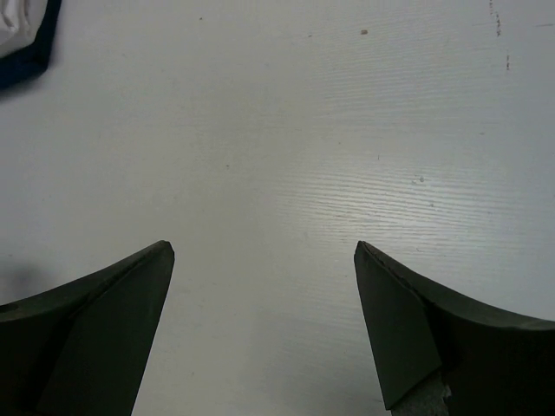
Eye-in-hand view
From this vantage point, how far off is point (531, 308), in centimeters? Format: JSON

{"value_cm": 23.3}

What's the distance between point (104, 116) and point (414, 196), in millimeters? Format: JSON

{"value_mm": 394}

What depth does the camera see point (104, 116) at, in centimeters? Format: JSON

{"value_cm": 44.2}

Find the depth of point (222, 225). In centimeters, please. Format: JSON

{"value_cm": 34.1}

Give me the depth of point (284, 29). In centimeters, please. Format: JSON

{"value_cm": 35.7}

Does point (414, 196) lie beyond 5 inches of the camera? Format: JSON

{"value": true}

